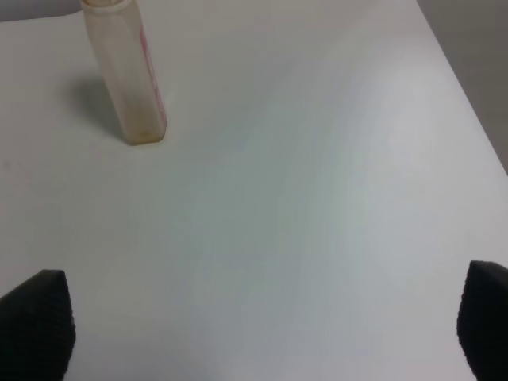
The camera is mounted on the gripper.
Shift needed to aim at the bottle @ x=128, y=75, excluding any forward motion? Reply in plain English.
About 10.6 centimetres to the left and 1.2 centimetres up.
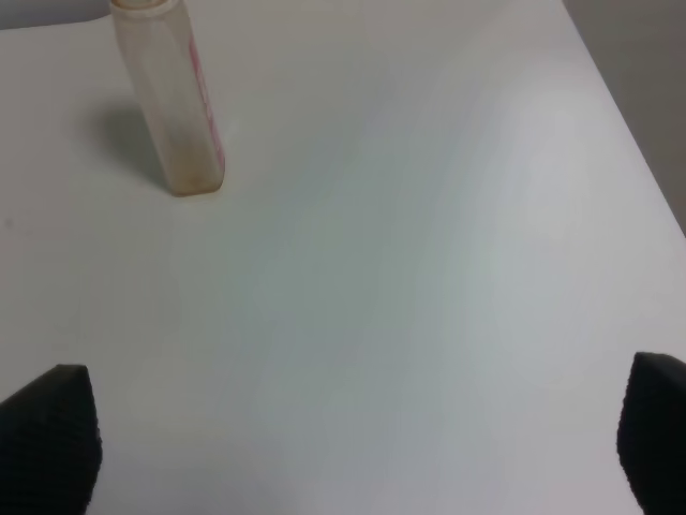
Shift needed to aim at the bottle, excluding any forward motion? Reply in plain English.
About 10.5 centimetres to the left and 1.5 centimetres up.
